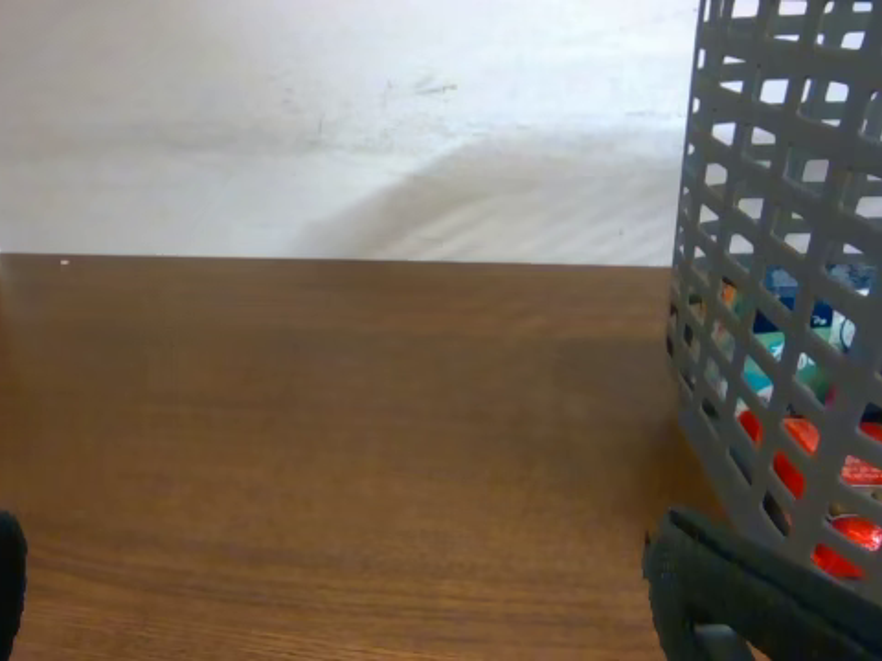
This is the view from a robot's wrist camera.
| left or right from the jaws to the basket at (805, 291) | right |
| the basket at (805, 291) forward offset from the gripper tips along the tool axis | 136 mm |
